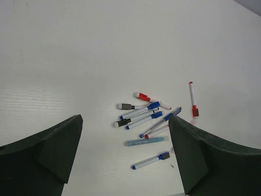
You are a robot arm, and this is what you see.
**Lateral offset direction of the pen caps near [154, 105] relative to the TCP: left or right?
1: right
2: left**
1

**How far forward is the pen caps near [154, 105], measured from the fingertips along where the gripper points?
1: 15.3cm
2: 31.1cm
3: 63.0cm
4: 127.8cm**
1

